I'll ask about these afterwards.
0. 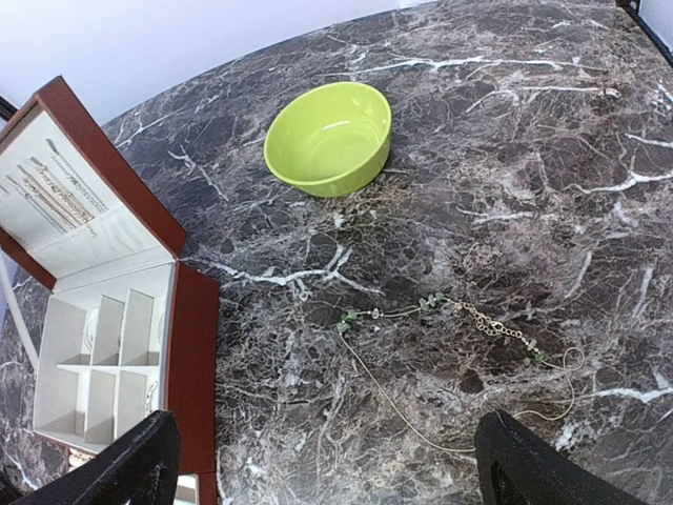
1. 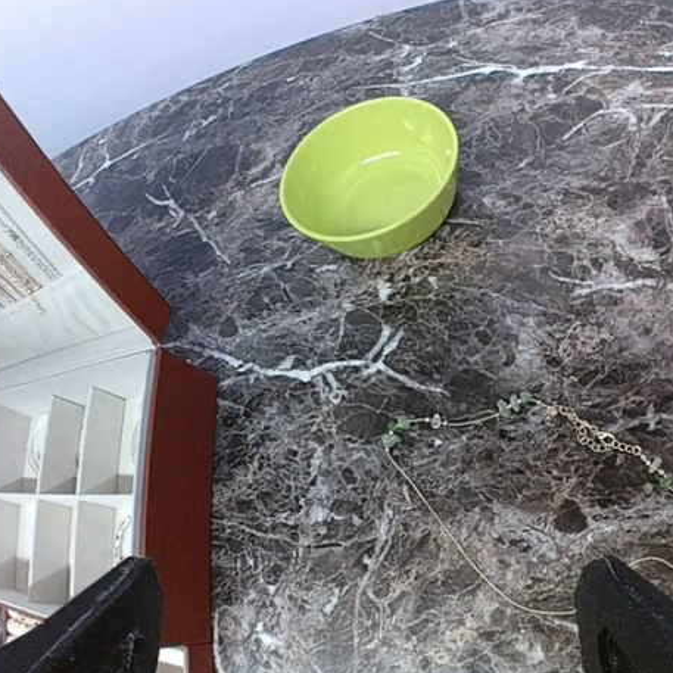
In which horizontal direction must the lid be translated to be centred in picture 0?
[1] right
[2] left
[1]

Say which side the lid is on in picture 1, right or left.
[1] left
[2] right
[1]

